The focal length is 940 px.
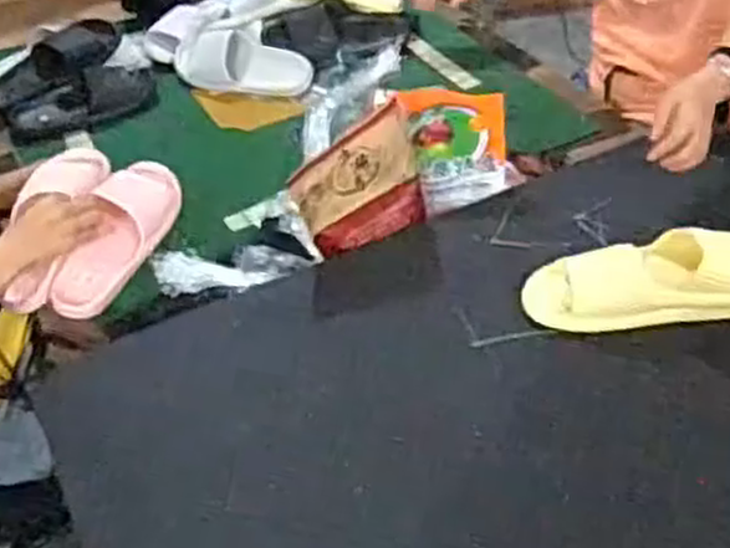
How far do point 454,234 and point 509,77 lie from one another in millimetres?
548

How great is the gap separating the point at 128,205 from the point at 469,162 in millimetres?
448

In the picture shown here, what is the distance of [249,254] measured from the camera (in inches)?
46.43

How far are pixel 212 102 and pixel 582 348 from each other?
94.0 cm

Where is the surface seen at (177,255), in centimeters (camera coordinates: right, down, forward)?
(-23.5, -2.6, 118.2)

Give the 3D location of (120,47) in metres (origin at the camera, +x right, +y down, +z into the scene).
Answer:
(-0.449, -0.416, 1.690)

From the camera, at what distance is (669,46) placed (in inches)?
62.86

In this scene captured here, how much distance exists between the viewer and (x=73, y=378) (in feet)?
3.940

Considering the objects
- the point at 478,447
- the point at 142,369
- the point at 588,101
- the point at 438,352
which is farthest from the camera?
the point at 588,101

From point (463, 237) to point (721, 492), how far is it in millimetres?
466

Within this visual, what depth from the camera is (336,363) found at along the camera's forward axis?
3.591ft

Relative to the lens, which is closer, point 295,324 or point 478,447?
point 478,447

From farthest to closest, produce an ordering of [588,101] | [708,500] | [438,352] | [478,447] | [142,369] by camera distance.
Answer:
[588,101], [142,369], [438,352], [478,447], [708,500]

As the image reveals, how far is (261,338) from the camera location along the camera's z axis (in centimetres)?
114.5

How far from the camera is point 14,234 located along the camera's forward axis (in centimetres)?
111.7

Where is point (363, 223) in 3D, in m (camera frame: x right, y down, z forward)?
(-0.002, -0.067, 1.195)

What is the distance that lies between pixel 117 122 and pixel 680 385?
1064 millimetres

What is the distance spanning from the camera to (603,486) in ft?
2.887

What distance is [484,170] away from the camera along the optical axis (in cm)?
126.2

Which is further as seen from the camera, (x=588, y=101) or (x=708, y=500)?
(x=588, y=101)

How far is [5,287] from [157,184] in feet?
0.743

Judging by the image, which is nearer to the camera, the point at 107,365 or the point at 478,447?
the point at 478,447

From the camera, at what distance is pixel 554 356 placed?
101.2cm
